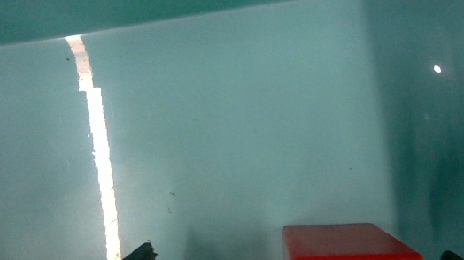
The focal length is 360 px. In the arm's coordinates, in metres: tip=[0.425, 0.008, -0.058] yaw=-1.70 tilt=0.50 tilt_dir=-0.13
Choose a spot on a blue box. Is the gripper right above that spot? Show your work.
Blue box: at (239, 133)
Spot straight below the gripper: (293, 257)
Offset right in the picture ≈ -0.017 m
Offset up in the picture ≈ 0.037 m
Picture right, in the arm's axes = (cos(yaw), sin(yaw)) = (cos(-1.70), sin(-1.70)) = (-0.129, -0.992)
Picture up, in the arm's axes = (-sin(yaw), cos(yaw)) = (0.992, -0.129)
Move = offset right × picture right + offset up × picture up = -0.017 × (-0.129, -0.992) + 0.037 × (0.992, -0.129) = (0.039, 0.012) m
Target = tip + move = (0.425, 0.008) + (0.039, 0.012) = (0.464, 0.020) m
Distance to move = √(0.039² + 0.012²) = 0.041 m
Lined up (within 0.02 m)? 0.041 ≥ 0.02, so no
